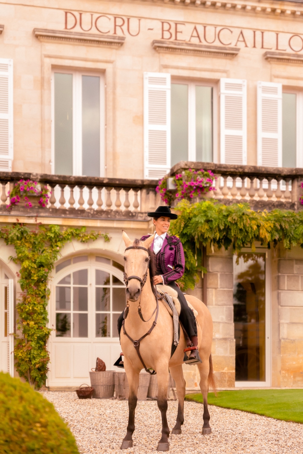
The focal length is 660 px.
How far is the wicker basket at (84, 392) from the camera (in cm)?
1065.6
